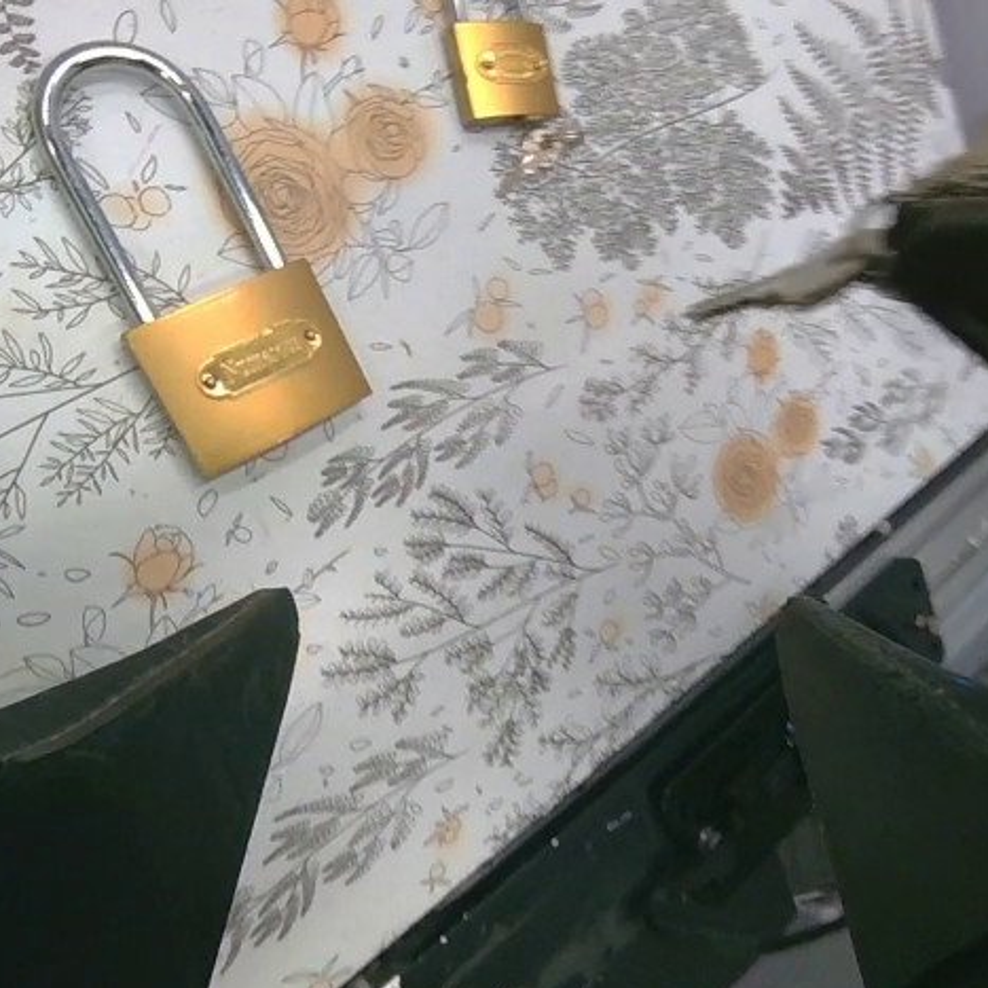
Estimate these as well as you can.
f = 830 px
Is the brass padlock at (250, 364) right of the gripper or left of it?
left
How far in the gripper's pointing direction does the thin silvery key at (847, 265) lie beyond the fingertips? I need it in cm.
roughly 3.8 cm
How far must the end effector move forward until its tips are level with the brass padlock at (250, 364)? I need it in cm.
roughly 10.0 cm
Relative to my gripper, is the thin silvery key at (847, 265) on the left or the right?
right
